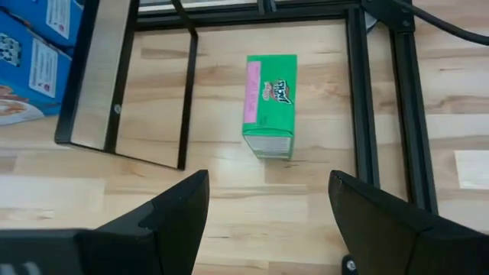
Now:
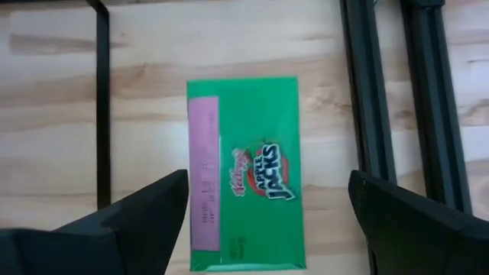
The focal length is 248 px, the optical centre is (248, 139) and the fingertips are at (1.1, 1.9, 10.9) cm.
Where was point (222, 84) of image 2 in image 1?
[263, 56]
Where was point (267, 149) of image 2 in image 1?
[280, 82]
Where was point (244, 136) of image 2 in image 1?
[270, 77]
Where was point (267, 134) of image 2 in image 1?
[280, 76]
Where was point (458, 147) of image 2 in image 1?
[424, 127]
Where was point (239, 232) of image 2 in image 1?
[264, 114]
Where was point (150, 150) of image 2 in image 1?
[213, 116]
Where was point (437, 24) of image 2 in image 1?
[410, 43]
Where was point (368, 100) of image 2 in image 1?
[359, 90]
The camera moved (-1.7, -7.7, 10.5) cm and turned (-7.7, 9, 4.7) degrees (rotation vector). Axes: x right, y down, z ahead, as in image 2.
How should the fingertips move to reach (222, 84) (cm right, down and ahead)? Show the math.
Same point in image 1: (263, 56)
Lens distortion: small
With the camera's turn undone = (263, 56) rotated by (7.7, -9, -4.7) degrees = (215, 17)
Parallax in y = 17 - 84 = -67 px
Pixels from centre = 17 - 139 = -122 px
Depth = (focal length · move down - pixels from centre · move ahead) / parallax = (248 · (-7.7) - (-122) · 10.5) / (-67) = (-1909.6 - (-1281)) / (-67) = -628.6 / (-67) = 9.4 cm
Right of the camera = (x - centre x) · depth / focal length = (222 - 248) · 9.4 / 248 = -1.0 cm
Down from the camera = (y - centre y) · depth / focal length = (84 - 139) · 9.4 / 248 = -2.1 cm
Offset = (right, down, depth) - fingertips = (-1.0, -2.1, 9.4) - (1.1, 1.9, 10.9) = (-2.1, -4.0, -1.5) cm
Between the fingers? no
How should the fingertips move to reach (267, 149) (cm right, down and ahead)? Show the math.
Same point in image 1: (280, 82)
Lens distortion: small
With the camera's turn undone = (280, 82) rotated by (7.7, -9, -4.7) degrees = (235, 45)
Parallax in y = 45 - 149 = -104 px
Pixels from centre = 45 - 139 = -94 px
Depth = (focal length · move down - pixels from centre · move ahead) / parallax = (248 · (-7.7) - (-94) · 10.5) / (-104) = (-1909.6 - (-987)) / (-104) = -922.6 / (-104) = 8.9 cm
Right of the camera = (x - centre x) · depth / focal length = (267 - 248) · 8.9 / 248 = 0.7 cm
Down from the camera = (y - centre y) · depth / focal length = (149 - 139) · 8.9 / 248 = 0.4 cm
Offset = (right, down, depth) - fingertips = (0.7, 0.4, 8.9) - (1.1, 1.9, 10.9) = (-0.4, -1.5, -2.0) cm
Between the fingers? no
